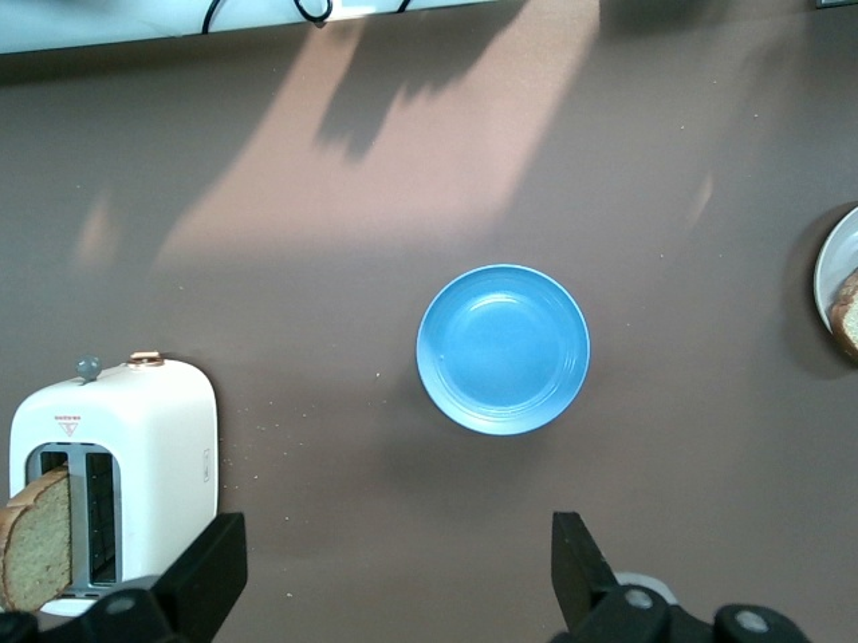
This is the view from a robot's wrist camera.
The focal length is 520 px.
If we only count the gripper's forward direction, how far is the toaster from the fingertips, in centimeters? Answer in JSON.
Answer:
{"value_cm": 30.4}
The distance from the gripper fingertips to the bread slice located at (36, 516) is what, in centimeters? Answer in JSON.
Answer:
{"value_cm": 44.4}
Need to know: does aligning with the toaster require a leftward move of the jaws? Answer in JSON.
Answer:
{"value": true}
